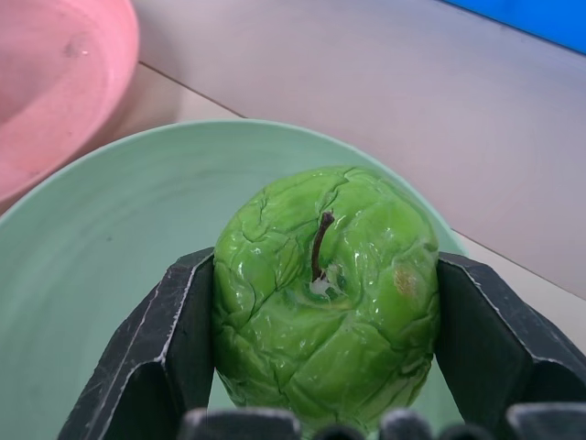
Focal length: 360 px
Question: Depth estimate for the green apple at pixel [324, 292], please. I need it in cm.
Answer: 7.7 centimeters

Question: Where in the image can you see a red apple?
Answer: This image doesn't seem to have a red apple in it.

Question: What distance separates point [122, 109] from the camera in cm?
Answer: 18.4 centimeters

Question: What is the depth value of point [515, 370] in cm?
Answer: 6.1 centimeters

